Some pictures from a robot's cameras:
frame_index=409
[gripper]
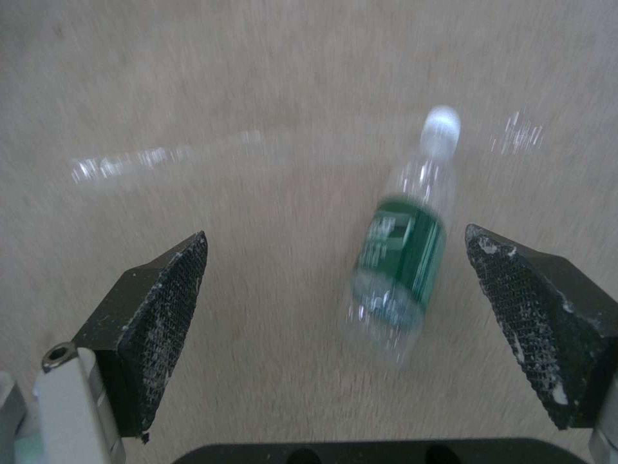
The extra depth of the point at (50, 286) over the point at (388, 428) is 7.4 centimetres.
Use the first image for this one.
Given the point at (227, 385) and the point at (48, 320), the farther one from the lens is the point at (48, 320).
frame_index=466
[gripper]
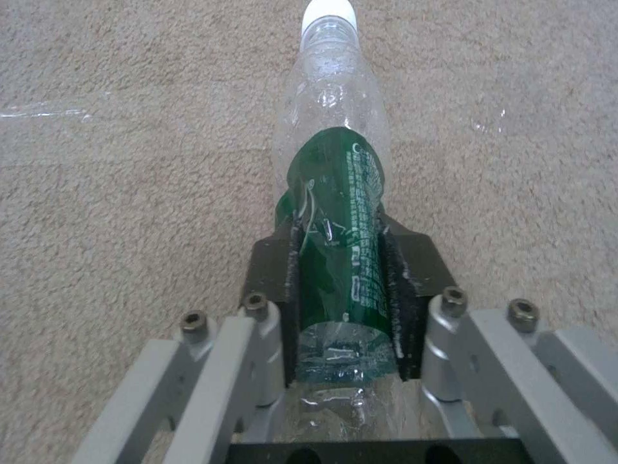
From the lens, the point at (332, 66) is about 14.6 centimetres away.
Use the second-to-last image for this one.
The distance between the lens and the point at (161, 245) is 28.7 centimetres.
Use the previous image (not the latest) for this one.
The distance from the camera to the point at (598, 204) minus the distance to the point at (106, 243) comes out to -5.0 centimetres.
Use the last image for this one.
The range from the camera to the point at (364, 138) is 13.1 centimetres.
